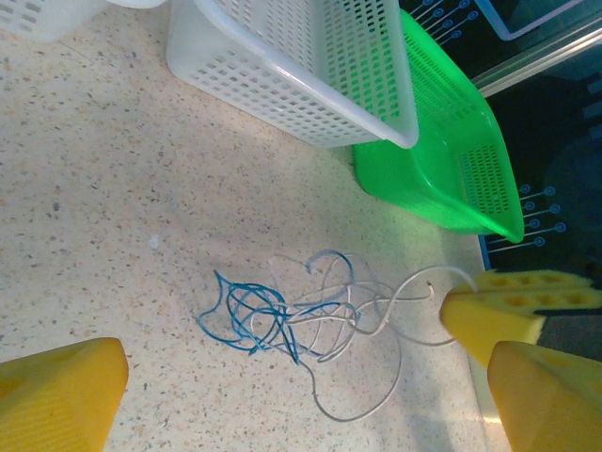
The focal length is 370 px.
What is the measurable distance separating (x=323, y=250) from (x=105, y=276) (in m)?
0.213

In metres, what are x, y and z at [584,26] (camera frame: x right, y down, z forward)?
(0.523, -0.366, 0.670)

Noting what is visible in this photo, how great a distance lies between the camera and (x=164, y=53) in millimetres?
308

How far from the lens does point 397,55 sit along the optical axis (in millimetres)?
405

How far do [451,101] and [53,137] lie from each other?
59.2cm

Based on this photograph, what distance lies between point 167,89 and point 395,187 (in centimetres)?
26.3

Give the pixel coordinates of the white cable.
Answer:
(375,312)

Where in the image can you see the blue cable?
(249,315)

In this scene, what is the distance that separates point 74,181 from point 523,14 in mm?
775

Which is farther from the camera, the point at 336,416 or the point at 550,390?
the point at 336,416

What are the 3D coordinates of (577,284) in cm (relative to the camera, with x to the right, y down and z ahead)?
(12.3, 2.6, 16.1)

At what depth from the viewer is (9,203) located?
206 mm

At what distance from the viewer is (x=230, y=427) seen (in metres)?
0.263

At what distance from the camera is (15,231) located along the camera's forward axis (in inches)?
8.06

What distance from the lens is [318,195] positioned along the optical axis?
0.404m

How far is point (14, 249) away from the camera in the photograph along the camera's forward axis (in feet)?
0.664

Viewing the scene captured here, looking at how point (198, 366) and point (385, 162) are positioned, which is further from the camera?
point (385, 162)

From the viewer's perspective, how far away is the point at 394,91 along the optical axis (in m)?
0.393

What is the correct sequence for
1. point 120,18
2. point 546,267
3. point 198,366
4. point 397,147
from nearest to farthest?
1. point 198,366
2. point 120,18
3. point 397,147
4. point 546,267
